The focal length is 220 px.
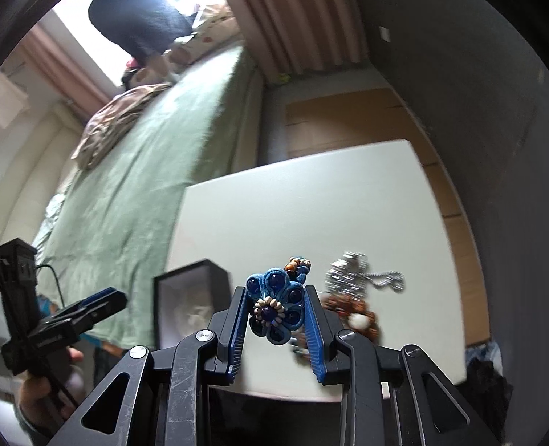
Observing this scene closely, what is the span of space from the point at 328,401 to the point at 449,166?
2.981 feet

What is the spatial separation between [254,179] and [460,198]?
2.533 feet

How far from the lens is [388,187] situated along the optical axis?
0.289m

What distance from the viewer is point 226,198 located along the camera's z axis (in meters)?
0.393

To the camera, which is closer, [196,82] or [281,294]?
[281,294]

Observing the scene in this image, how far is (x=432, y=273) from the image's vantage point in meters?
0.212

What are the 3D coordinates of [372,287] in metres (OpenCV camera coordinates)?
(0.115, 0.074, 0.237)

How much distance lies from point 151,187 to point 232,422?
2.592 ft

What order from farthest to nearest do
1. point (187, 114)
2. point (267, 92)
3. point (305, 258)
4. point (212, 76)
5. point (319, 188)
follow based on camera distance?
point (267, 92) → point (212, 76) → point (187, 114) → point (319, 188) → point (305, 258)

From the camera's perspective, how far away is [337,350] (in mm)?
74

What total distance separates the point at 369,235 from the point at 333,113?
3.438 ft

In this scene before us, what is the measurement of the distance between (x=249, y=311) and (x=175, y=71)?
190.8 cm

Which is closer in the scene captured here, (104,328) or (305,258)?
(305,258)

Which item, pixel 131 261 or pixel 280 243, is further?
pixel 131 261

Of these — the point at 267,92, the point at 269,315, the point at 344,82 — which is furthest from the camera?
the point at 267,92

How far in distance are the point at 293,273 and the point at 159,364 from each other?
90 mm

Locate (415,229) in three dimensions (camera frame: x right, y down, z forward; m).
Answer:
(0.180, 0.006, 0.246)

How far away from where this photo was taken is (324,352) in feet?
0.234

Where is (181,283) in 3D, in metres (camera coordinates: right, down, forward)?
(-0.131, 0.084, 0.290)

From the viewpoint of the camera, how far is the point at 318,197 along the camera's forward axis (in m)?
0.325

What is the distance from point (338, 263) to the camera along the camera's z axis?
0.268m

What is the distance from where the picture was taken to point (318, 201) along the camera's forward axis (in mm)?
322

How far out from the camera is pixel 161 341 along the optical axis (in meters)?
0.244
